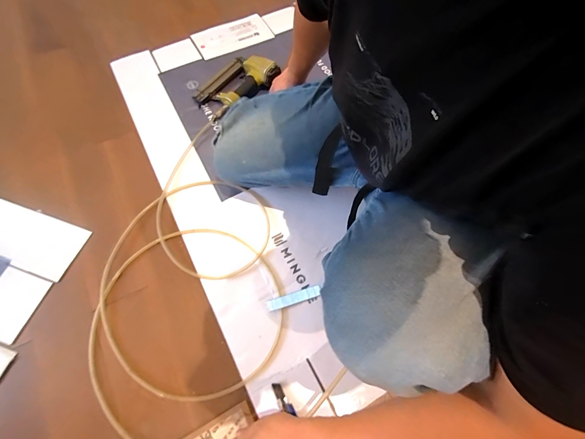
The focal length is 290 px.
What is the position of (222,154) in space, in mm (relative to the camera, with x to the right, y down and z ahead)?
(-158, -147, 655)

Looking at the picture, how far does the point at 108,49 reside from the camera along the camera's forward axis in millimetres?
1056

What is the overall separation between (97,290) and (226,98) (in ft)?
2.017

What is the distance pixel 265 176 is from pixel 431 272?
17.99 inches

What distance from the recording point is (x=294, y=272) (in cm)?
68.0

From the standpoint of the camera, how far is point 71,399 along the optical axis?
0.595 meters

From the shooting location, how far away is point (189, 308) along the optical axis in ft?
2.127

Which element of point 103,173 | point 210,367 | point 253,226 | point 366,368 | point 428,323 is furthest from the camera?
point 103,173

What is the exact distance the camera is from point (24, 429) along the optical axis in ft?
1.866

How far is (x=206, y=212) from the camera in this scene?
74.5cm

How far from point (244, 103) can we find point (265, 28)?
60.6 cm

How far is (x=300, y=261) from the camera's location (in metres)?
0.691

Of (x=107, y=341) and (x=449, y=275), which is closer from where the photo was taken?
(x=449, y=275)

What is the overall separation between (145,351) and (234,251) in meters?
0.275

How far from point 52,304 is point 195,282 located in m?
0.314

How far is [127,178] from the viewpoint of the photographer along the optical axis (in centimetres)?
77.0

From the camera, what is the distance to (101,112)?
101.5cm

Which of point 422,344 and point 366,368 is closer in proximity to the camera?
point 422,344

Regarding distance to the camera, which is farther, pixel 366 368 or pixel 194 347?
pixel 194 347

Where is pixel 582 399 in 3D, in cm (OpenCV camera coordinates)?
(19.3, 12.0, 19.1)

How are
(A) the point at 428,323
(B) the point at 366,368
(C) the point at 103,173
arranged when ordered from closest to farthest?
(A) the point at 428,323, (B) the point at 366,368, (C) the point at 103,173

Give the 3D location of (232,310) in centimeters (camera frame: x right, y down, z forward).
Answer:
(-13.5, 20.4, 64.0)

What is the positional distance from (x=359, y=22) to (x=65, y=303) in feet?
2.553
